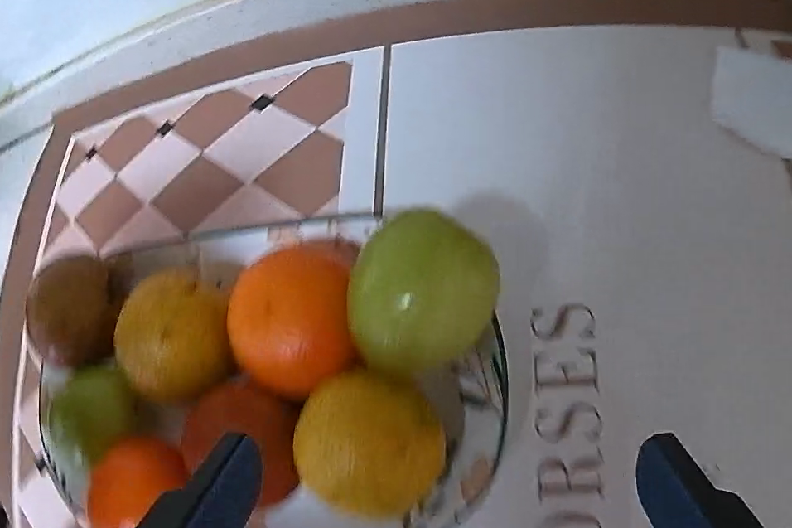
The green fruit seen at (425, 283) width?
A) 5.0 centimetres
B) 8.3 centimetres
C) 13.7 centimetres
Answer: A)
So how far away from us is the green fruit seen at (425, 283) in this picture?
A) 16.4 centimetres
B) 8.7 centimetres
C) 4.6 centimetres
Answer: A)
